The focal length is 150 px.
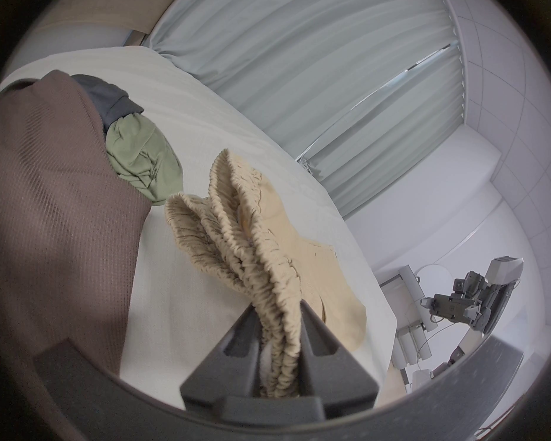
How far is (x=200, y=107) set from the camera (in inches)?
16.08

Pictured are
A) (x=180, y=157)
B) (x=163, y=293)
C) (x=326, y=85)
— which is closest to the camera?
(x=163, y=293)

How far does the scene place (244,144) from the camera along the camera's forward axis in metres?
0.50

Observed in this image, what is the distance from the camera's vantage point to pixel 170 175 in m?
0.16

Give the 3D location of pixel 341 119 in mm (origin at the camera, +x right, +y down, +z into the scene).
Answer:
(547, -840, 1069)

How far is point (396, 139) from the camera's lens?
126.0 centimetres

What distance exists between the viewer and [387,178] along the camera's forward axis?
169.4 centimetres

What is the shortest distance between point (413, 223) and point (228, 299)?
2.34 metres

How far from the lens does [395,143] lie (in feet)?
4.26

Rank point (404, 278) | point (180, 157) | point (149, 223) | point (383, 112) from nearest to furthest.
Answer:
point (149, 223)
point (180, 157)
point (383, 112)
point (404, 278)

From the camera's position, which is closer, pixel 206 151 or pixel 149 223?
pixel 149 223

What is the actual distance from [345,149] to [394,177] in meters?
1.04

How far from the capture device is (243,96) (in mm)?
837

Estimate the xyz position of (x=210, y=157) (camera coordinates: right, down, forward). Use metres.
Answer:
(-0.137, -0.134, 0.295)

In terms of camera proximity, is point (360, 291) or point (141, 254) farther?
point (360, 291)

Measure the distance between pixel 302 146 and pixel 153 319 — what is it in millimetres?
1397

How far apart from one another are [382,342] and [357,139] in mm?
1497

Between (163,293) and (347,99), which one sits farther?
(347,99)

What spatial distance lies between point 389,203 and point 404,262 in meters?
0.91

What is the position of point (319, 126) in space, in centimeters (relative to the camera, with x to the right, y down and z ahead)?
(35.6, -77.0, 110.4)

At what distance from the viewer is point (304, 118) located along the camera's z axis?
1.03m

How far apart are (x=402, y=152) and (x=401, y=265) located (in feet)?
5.14

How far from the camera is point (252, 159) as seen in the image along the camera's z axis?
471 millimetres
